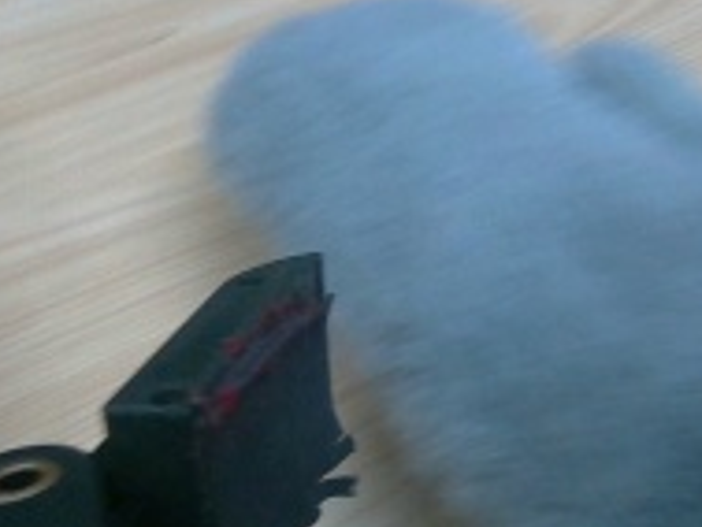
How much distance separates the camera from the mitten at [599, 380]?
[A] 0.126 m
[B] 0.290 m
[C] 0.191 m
A
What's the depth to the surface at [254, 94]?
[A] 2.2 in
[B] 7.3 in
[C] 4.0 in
B
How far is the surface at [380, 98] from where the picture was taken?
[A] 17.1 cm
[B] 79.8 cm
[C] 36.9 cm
A
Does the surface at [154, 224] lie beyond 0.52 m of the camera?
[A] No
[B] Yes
A
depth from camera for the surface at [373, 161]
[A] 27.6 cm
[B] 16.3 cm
B
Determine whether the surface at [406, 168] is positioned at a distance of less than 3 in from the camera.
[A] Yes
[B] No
B
